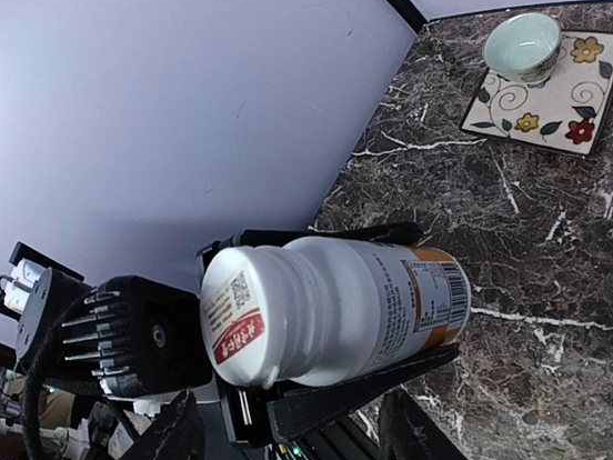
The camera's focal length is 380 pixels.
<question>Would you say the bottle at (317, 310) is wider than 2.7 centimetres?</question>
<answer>Yep</answer>
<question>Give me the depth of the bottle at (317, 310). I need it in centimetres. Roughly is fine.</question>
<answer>About 10 centimetres</answer>
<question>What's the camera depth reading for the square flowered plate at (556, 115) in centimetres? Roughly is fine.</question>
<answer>About 39 centimetres</answer>
